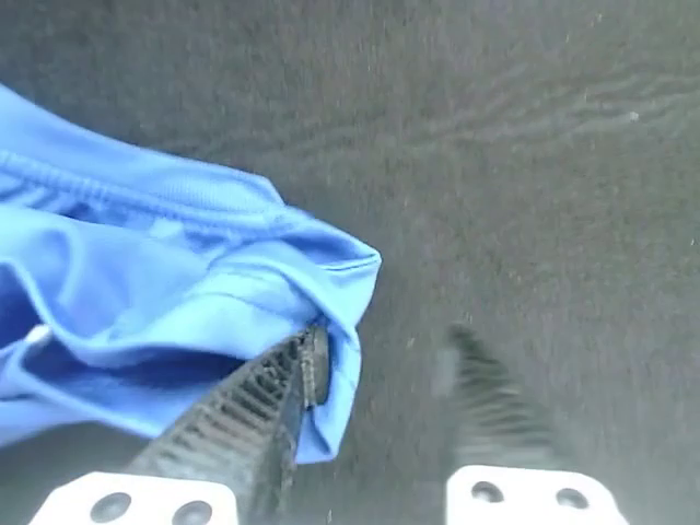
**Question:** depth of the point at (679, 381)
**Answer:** It's roughly 0.197 metres from the lens.

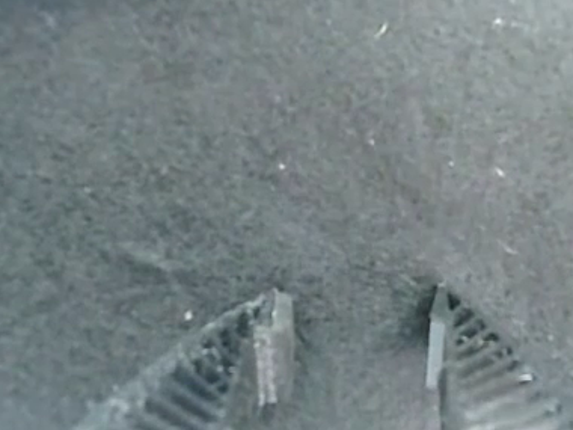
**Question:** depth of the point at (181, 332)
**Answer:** It's roughly 0.125 metres from the lens.

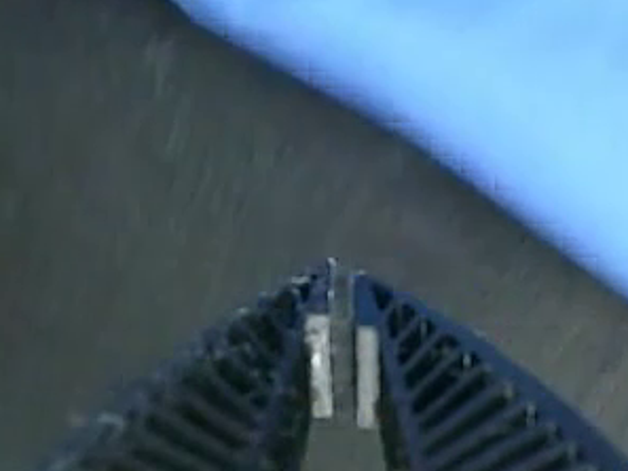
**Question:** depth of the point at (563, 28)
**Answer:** It's roughly 0.184 metres from the lens.

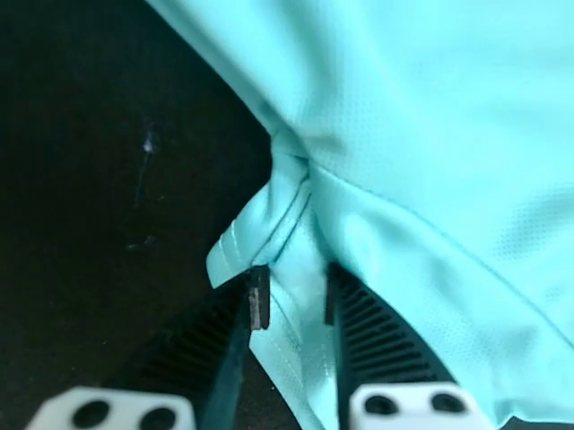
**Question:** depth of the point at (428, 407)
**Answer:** It's roughly 0.074 metres from the lens.

